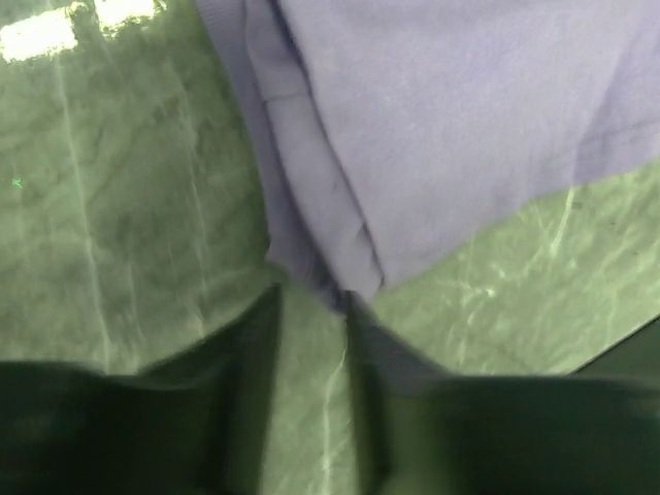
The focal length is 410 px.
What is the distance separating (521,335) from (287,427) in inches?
6.18

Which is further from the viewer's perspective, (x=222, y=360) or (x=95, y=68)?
(x=95, y=68)

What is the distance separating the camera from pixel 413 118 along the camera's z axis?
159mm

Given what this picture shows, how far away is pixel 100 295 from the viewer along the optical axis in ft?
0.478

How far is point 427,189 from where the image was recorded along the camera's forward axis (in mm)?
168

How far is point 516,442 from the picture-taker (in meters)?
0.030

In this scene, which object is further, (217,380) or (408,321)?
(408,321)

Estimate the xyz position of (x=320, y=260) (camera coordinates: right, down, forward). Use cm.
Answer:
(-0.3, 0.4, 15.8)

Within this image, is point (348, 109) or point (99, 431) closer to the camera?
point (99, 431)

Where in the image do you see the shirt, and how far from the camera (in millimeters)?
[444,113], 164 millimeters

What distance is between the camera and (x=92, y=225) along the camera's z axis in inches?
5.34

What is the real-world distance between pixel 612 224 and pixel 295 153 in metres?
0.215

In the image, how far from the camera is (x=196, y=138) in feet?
0.452

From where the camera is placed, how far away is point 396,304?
0.669ft

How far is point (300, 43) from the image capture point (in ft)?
0.433

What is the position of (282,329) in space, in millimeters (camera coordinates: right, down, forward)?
(-21, 36, 183)

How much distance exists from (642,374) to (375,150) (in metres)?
0.343

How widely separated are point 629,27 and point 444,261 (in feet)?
0.449
